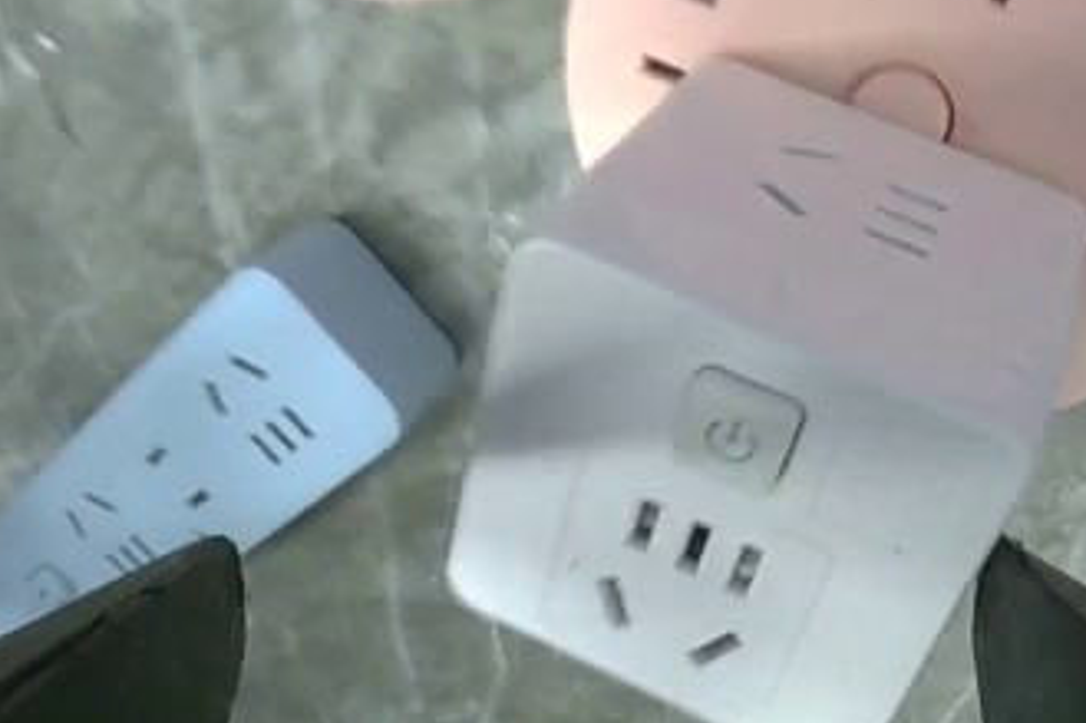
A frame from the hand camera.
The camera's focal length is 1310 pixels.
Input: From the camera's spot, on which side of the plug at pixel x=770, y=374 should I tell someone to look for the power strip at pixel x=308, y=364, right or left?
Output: Left.
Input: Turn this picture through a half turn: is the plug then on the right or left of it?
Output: Left.
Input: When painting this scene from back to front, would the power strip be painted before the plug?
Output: Yes.
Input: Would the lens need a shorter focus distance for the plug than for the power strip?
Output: Yes.
